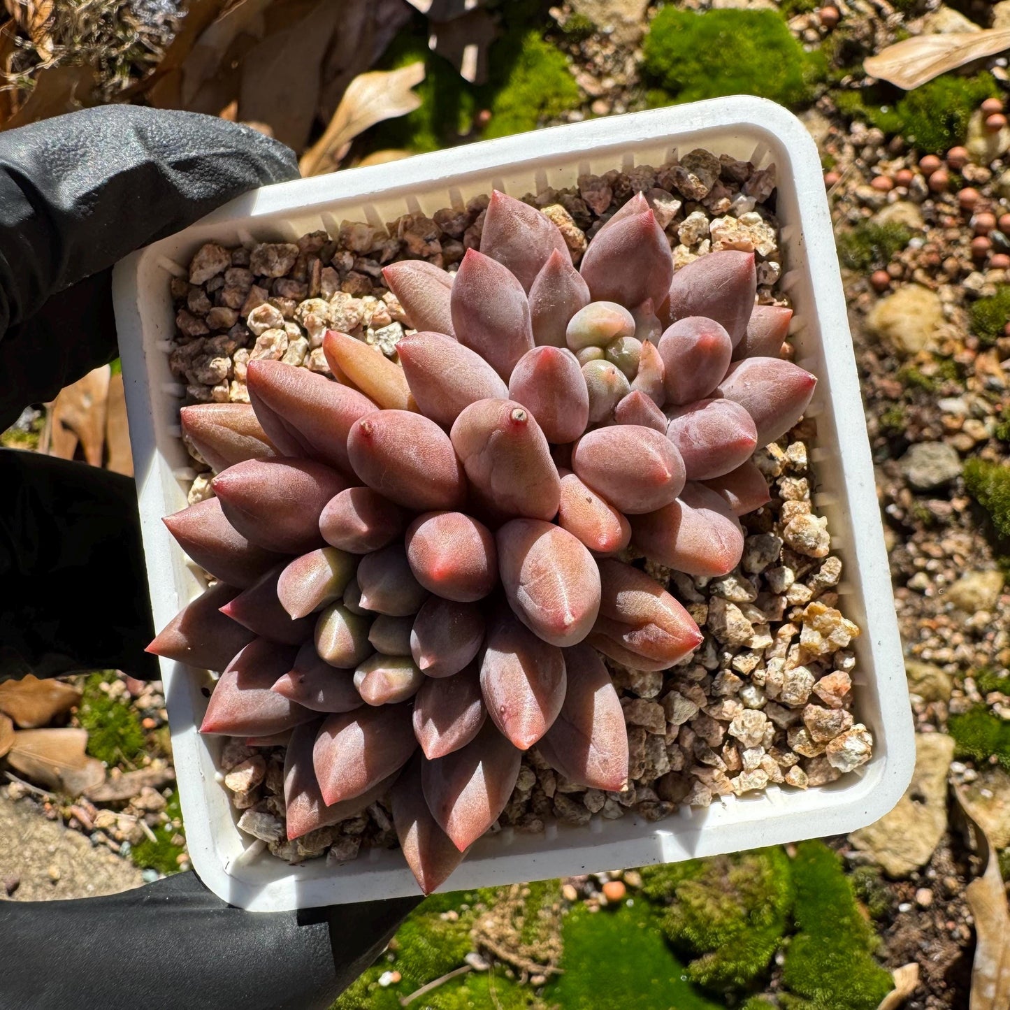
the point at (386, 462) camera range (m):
0.152
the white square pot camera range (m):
0.189
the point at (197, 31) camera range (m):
0.265
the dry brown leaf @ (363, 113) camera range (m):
0.267
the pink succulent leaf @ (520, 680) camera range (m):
0.154
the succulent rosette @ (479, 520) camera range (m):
0.163
